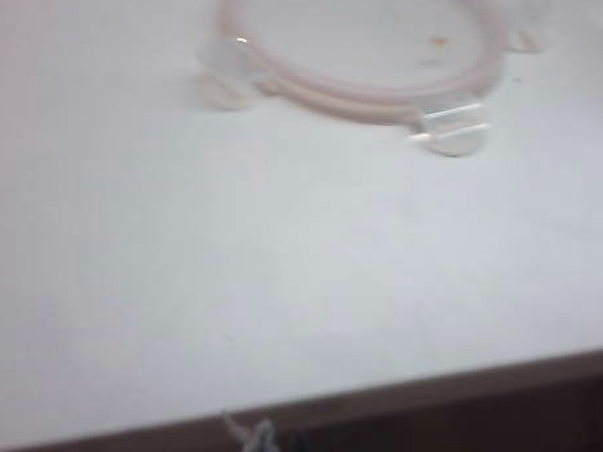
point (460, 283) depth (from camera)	223 millimeters
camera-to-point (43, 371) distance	192 millimeters
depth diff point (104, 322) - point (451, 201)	-47 millimeters
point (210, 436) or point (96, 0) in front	point (210, 436)
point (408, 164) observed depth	262 millimeters
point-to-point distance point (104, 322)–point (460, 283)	127 millimeters
